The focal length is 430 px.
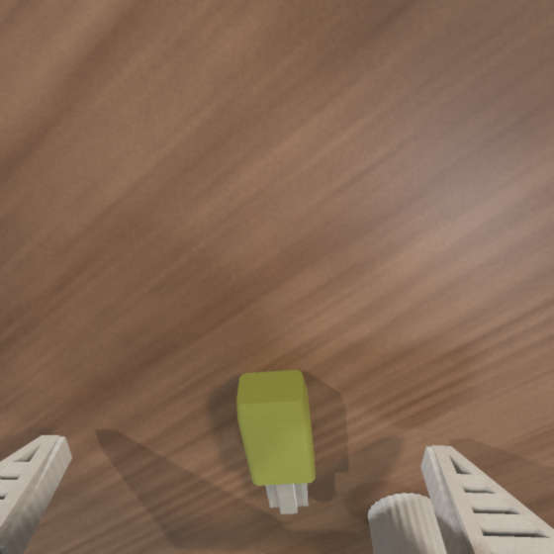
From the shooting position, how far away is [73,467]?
0.139 metres

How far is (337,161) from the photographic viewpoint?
0.283 ft

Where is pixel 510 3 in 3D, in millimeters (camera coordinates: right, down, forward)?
(39, -45, 72)

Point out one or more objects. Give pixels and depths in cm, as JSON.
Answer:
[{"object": "cap", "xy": [405, 525], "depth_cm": 13.4}, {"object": "plug", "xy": [277, 435], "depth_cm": 11.1}]

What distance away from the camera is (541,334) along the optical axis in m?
0.107

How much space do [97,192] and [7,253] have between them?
28 millimetres

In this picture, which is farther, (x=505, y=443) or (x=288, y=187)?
(x=505, y=443)

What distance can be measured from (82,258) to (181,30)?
0.175 feet

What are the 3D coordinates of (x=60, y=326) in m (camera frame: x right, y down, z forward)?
(-0.055, 0.013, 0.110)

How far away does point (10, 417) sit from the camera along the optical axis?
5.03 inches

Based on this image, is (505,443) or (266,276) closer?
(266,276)

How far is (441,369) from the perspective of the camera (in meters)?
0.114

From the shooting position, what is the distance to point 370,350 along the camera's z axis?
0.365 feet

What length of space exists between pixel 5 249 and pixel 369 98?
0.280 ft

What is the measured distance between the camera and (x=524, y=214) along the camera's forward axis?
9.1 centimetres

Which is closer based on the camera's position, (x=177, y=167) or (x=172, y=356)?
(x=177, y=167)

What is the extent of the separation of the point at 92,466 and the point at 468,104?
14.5 cm

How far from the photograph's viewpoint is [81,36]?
7.6 cm
